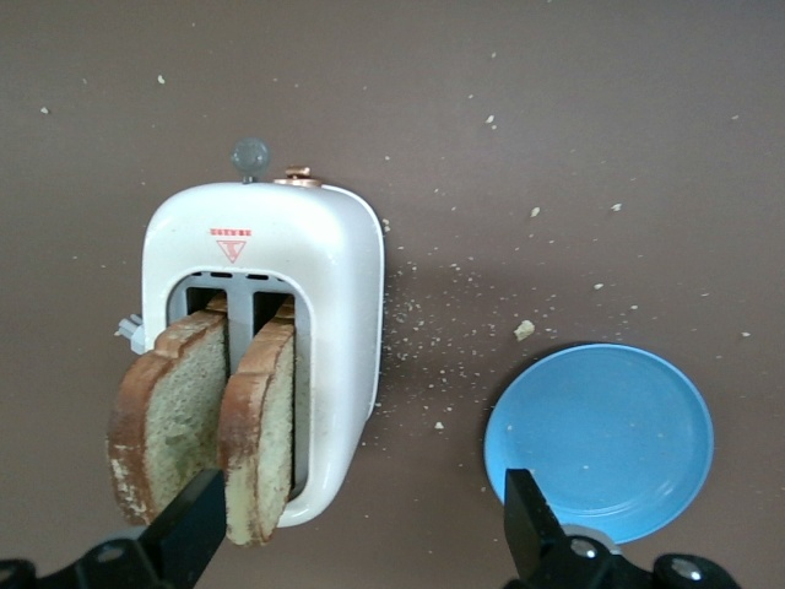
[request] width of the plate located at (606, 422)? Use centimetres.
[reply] It measures about 19.5 cm.
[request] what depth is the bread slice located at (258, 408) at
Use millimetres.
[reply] 222 mm.
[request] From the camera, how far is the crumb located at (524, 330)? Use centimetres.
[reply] 43.0 cm.
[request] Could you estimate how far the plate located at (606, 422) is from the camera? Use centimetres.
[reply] Roughly 43.7 cm.
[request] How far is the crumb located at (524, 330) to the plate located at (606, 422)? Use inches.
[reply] I get 4.6 in.
